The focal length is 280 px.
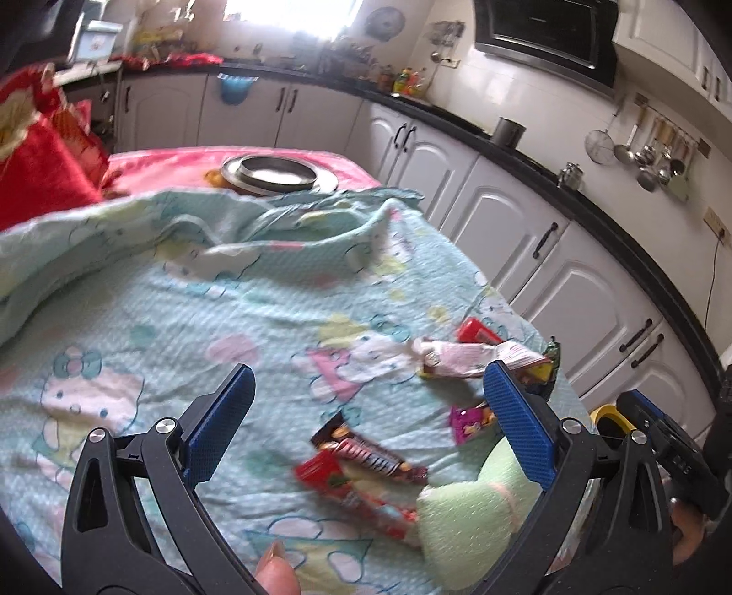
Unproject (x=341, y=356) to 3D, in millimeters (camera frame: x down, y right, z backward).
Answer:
(53, -20, -228)

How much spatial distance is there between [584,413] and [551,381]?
157mm

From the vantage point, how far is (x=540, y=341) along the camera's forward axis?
35.0 centimetres

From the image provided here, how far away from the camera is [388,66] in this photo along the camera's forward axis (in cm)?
156.6

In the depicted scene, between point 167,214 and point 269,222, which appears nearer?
point 167,214

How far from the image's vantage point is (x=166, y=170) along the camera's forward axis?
1.153 feet

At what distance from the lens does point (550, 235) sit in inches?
27.37

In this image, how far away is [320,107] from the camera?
1240mm

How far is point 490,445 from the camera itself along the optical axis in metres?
0.206

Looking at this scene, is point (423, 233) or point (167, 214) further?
point (423, 233)

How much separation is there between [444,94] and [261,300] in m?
1.933

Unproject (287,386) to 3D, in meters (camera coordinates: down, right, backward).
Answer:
(0.067, -0.055, -0.186)

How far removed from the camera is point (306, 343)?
8.78 inches

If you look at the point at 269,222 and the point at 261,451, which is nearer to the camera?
the point at 261,451

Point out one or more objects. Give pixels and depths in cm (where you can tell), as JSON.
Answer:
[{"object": "red wrapper", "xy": [352, 497], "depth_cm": 12.8}, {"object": "pale pink-and-white wrapper", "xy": [458, 357], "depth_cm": 23.6}, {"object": "metal plate", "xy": [277, 174]}, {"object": "red packet", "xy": [478, 332], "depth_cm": 27.8}, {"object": "light green towel", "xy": [471, 513], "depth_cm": 11.8}, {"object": "brown chocolate-bar wrapper", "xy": [371, 456], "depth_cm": 15.9}]

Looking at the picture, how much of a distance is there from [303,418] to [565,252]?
2.674 ft

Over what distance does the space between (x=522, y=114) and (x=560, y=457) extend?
5.435 feet

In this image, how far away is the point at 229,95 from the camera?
92.5cm
